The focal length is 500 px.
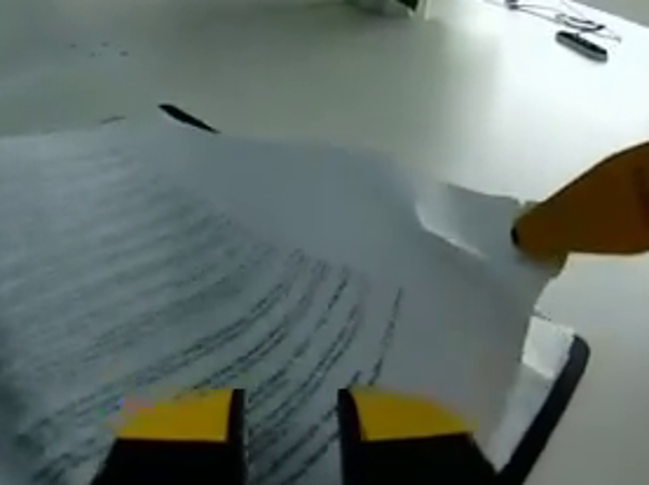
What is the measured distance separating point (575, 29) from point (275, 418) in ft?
3.490

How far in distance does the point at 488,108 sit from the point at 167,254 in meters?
0.329

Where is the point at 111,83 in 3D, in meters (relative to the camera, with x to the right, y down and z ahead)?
(-0.179, -0.130, 0.371)

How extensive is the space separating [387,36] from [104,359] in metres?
0.554

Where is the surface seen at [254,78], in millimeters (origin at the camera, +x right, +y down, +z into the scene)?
(-61, -142, 410)

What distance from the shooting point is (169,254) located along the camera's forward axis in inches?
8.03

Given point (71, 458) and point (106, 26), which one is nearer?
point (71, 458)

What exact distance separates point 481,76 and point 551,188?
23.4cm

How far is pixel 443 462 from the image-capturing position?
0.279 feet

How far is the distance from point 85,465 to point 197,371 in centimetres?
5.1

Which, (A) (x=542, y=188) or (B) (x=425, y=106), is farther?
(B) (x=425, y=106)

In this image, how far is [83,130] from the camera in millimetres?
284

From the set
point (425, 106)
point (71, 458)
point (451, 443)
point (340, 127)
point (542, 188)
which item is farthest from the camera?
point (425, 106)

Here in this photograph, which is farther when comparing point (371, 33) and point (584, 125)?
point (371, 33)

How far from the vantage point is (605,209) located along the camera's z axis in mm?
105

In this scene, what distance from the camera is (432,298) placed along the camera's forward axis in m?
0.193

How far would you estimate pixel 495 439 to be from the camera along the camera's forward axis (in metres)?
0.150

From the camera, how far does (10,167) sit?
23.3 cm

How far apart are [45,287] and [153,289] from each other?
45mm

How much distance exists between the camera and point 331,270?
20.6 cm

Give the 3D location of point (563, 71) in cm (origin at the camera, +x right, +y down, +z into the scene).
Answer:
(32.5, -21.6, 57.8)

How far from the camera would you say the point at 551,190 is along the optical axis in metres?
0.310

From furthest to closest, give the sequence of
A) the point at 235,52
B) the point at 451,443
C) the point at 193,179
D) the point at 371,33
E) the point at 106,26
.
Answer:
the point at 371,33 → the point at 106,26 → the point at 235,52 → the point at 193,179 → the point at 451,443
